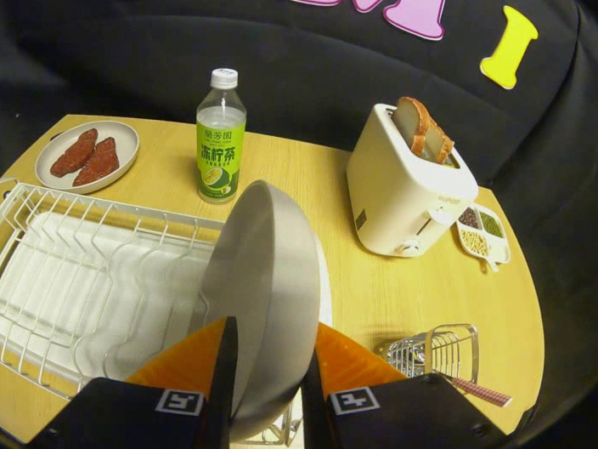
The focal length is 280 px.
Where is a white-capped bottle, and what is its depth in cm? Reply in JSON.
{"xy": [221, 110], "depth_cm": 29.2}
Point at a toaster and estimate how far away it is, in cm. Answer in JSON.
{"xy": [414, 193], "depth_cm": 28.3}
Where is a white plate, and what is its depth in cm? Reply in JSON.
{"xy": [115, 129], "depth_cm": 45.3}
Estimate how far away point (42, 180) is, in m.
0.341
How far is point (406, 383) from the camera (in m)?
0.065
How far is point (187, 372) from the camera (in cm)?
8.4
